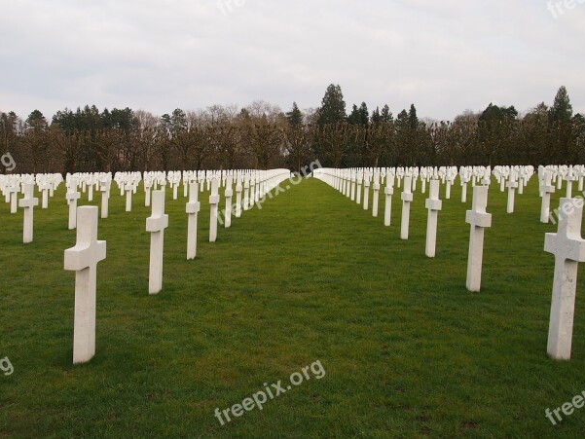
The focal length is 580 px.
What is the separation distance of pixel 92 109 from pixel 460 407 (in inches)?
3243

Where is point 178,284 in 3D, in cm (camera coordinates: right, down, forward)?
(-143, 82, 732)

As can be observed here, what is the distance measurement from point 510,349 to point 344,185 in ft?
69.9

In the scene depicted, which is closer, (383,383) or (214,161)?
(383,383)

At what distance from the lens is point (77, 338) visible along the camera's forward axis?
452cm

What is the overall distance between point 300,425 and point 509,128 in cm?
5728

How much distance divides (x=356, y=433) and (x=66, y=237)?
990 centimetres

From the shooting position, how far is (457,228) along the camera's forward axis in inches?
499

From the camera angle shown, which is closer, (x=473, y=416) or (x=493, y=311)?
(x=473, y=416)

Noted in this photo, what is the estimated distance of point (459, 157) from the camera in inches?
2282

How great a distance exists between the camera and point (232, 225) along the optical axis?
13973 millimetres

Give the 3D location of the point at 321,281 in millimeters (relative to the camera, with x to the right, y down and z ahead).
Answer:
(373, 796, 7421)

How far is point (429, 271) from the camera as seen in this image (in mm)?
8042

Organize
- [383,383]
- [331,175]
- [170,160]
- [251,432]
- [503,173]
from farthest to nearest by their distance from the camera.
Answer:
[170,160], [331,175], [503,173], [383,383], [251,432]

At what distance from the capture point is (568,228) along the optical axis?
4.50 m

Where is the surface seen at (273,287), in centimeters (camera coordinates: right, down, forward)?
(-24, 84, 713)

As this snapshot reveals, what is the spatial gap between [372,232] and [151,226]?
21.6 feet

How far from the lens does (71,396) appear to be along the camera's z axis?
3922mm

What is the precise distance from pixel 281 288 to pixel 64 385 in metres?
3.34

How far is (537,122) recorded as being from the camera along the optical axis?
5816cm

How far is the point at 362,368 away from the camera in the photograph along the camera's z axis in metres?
4.35

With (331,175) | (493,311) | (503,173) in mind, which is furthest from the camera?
(331,175)

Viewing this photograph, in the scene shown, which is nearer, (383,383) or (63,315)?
(383,383)
